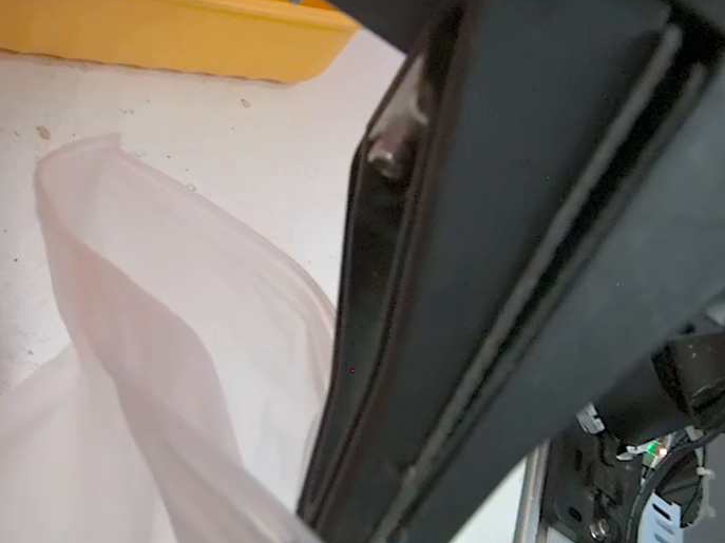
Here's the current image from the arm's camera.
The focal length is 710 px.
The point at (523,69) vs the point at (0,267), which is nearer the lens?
The point at (523,69).
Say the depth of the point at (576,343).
About 0.087 meters.
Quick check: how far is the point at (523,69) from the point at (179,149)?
About 0.332 meters.
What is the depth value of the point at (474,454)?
About 0.089 meters.
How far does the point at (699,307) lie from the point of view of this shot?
About 0.087 meters.
